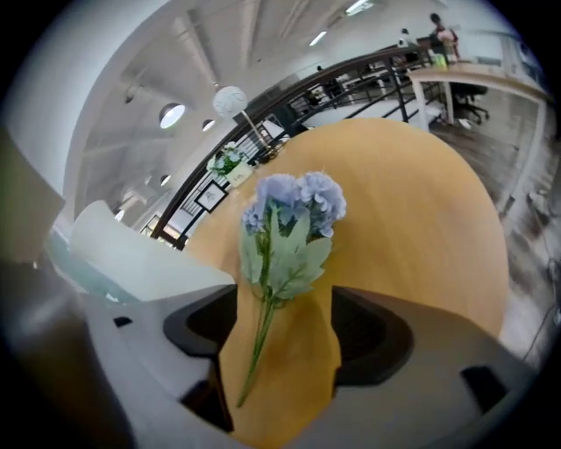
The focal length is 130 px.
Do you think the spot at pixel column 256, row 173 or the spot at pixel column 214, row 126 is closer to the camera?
the spot at pixel column 256, row 173
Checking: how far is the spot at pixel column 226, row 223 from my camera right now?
approx. 40.8 centimeters
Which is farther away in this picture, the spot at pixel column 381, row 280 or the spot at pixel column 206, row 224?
the spot at pixel column 206, row 224
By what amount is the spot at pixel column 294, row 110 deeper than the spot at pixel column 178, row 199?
approx. 356.6 centimeters
